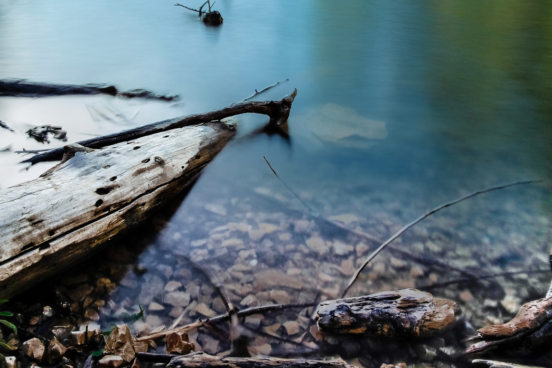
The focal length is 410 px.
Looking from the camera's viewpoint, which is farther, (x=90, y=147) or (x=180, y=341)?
(x=90, y=147)

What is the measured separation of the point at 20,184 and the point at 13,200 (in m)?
0.32

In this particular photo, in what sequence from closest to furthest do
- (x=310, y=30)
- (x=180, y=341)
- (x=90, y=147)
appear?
(x=180, y=341)
(x=90, y=147)
(x=310, y=30)

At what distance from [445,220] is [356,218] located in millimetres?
678

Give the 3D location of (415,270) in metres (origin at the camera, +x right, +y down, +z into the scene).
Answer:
(0.88, 0.54, 2.88)

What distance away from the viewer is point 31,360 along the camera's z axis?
1869 millimetres

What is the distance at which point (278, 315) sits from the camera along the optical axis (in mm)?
2426

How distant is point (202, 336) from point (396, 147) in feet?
10.4

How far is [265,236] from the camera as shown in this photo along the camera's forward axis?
3.02m

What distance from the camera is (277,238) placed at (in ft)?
9.88

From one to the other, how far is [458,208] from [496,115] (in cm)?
279

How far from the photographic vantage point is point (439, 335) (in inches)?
95.0

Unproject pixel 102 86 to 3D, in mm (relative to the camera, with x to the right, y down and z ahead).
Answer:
(-2430, -1358, 5382)

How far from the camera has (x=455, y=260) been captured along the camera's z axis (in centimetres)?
300

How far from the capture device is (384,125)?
524 centimetres

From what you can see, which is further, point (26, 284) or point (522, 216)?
point (522, 216)

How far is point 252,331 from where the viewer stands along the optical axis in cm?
231

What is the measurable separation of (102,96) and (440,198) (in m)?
4.07

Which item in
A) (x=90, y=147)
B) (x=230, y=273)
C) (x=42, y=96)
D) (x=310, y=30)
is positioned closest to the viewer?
(x=230, y=273)

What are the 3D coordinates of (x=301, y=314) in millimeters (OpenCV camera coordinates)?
(126, 732, 2456)

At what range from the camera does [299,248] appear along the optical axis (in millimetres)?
2945

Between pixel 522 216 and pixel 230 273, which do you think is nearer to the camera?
pixel 230 273

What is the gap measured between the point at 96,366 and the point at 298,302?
1.15m
